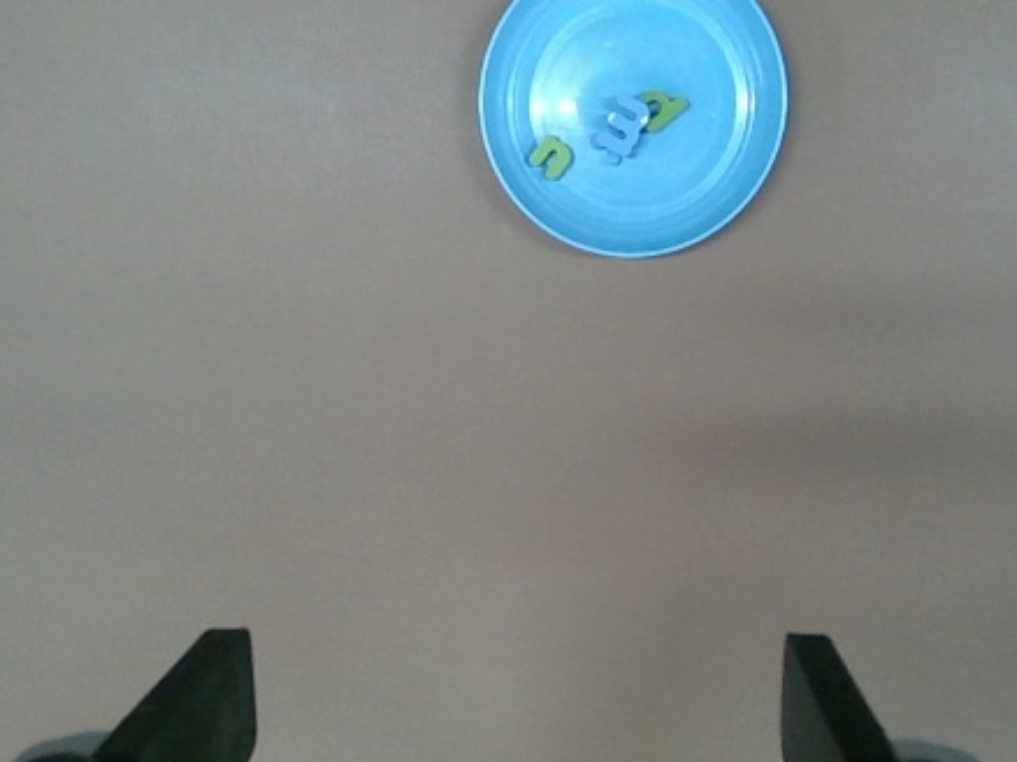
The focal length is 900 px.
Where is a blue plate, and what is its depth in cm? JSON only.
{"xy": [637, 80], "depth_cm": 59.9}
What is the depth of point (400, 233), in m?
0.629
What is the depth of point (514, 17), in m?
0.580
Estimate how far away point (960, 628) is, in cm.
66.6
